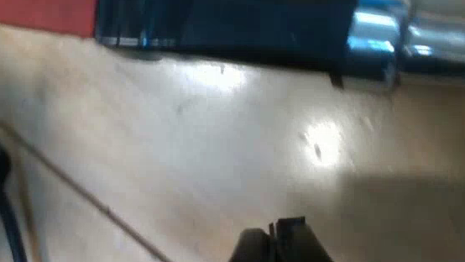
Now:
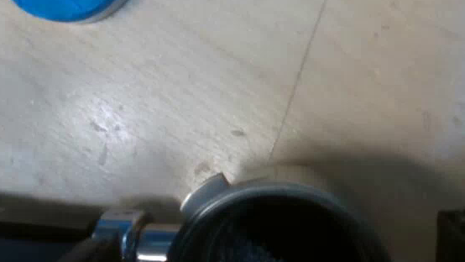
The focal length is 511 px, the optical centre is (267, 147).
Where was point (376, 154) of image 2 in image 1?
out of view
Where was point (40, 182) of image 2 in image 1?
out of view
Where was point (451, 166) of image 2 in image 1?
out of view
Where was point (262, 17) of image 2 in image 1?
out of view
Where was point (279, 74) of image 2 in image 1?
out of view
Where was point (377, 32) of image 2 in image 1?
out of view
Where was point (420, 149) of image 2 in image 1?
out of view
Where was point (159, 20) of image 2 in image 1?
out of view
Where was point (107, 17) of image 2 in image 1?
out of view
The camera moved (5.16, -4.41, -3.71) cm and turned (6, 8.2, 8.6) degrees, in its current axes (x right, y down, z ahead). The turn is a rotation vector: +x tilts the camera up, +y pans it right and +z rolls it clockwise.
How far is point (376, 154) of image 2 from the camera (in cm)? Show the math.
In image 1: out of view, so can't triangulate
Depth ≈ 15.6 cm
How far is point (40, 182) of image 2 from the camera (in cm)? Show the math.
In image 1: out of view, so can't triangulate
Depth ≈ 18.4 cm
